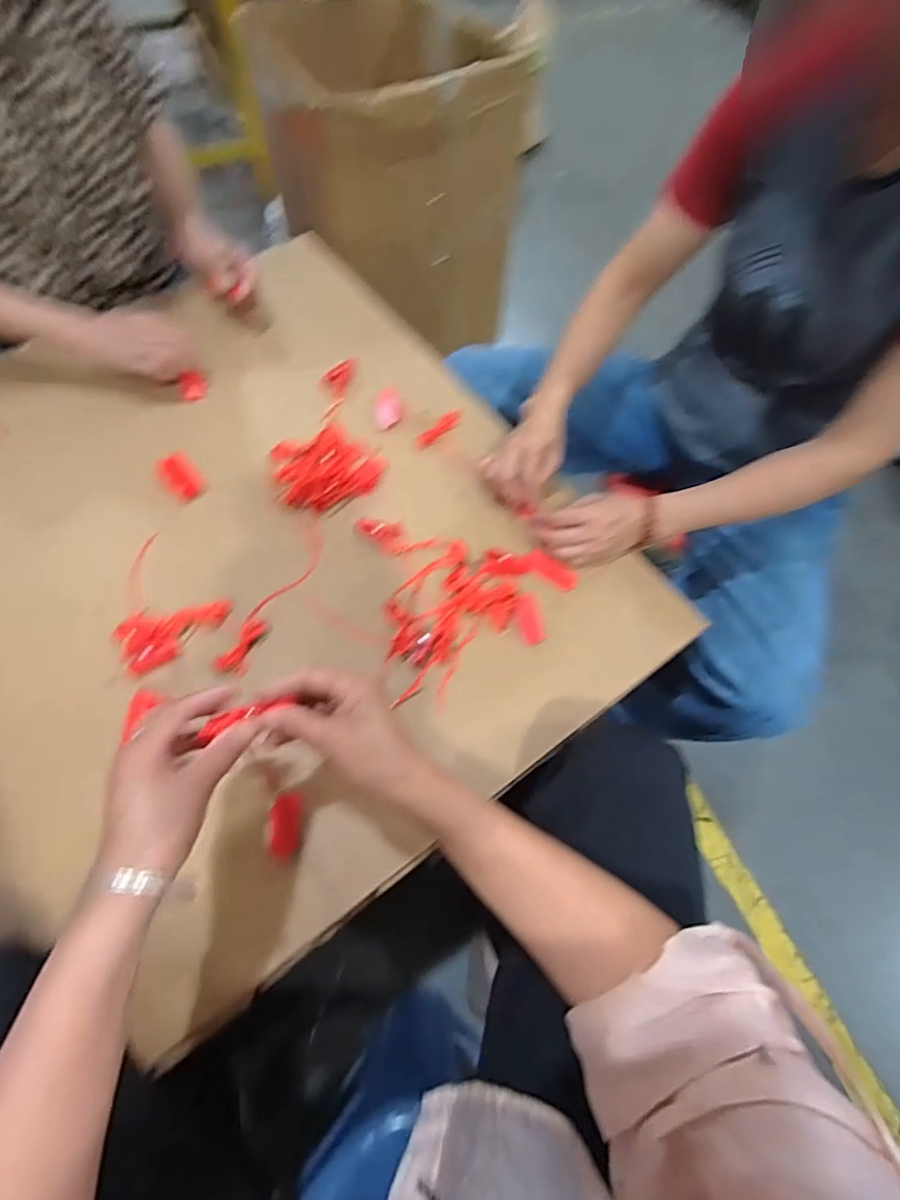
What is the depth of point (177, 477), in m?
0.61
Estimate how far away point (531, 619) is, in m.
0.57
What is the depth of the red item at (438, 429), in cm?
69.3
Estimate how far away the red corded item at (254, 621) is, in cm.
57.8
